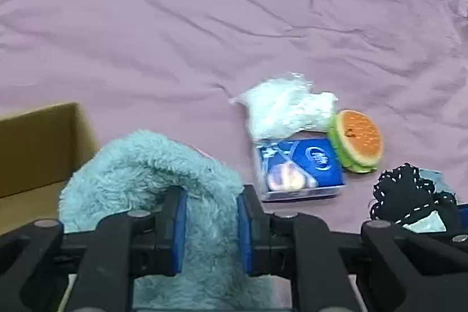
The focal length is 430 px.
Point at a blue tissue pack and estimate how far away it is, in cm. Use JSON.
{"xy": [304, 167], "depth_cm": 35.5}
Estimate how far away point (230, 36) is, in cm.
48.6
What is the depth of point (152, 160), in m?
0.148
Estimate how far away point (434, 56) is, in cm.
54.2
